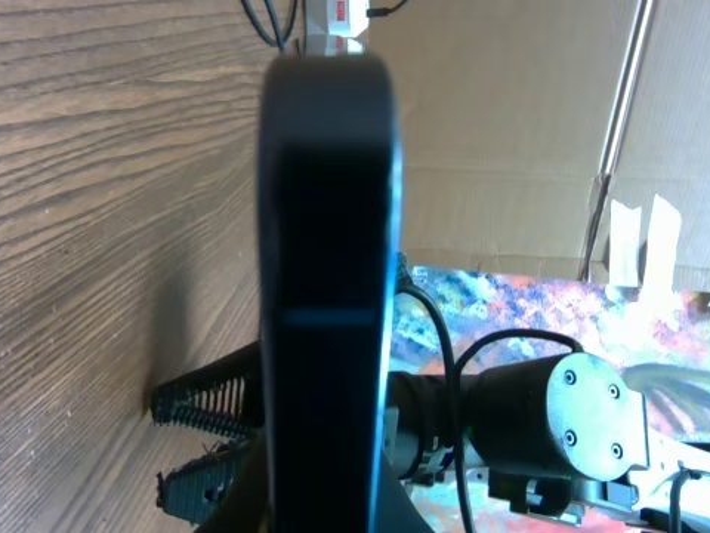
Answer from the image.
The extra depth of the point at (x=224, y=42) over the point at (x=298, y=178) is 280 mm.
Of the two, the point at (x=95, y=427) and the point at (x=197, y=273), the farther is the point at (x=197, y=273).
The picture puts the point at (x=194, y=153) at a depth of 299 mm.
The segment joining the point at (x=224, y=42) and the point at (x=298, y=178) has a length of 326 mm.
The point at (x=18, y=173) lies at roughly 173 mm from the camera.
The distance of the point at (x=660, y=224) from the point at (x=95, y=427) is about 998 mm.
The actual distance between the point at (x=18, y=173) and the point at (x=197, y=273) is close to 151 mm.
